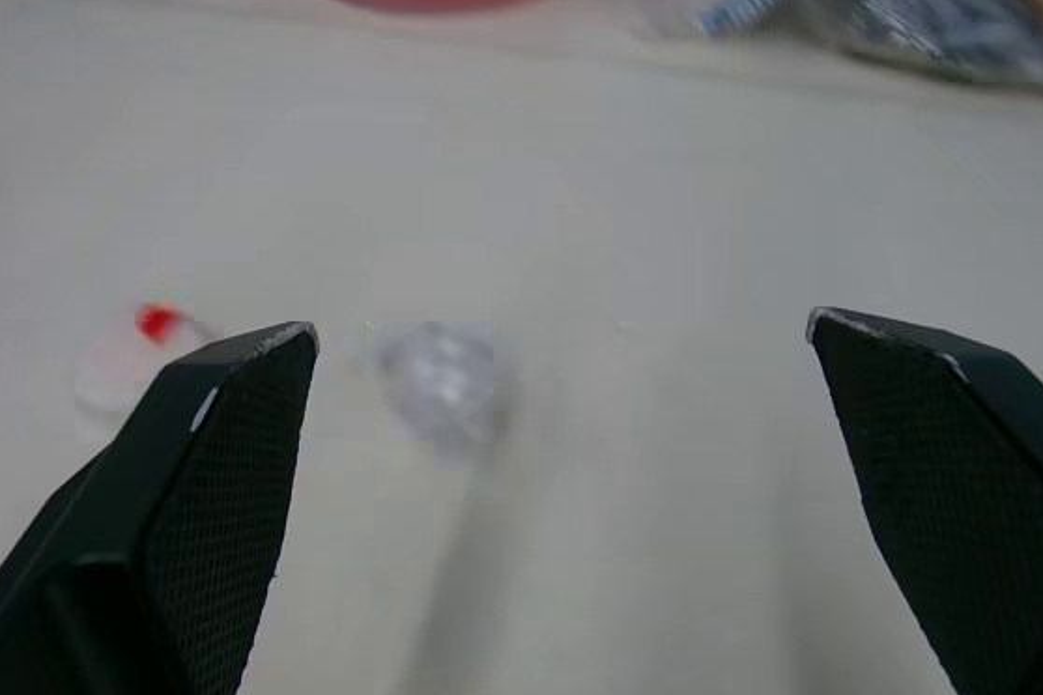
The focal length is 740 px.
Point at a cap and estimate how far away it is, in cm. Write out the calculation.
Position in the image: (137, 365)
Opposite edges: (77, 403), (183, 311)
Size in the image = √((183 − 77)² + (403 − 311)²) = 140 px
Physical size ≈ 3.9 cm
Depth = focal length × physical size / size in the image = 740 × 3.9 / 140 = 20.6 cm
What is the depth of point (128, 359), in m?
0.21
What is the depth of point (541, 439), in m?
0.19
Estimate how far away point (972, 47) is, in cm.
31.7
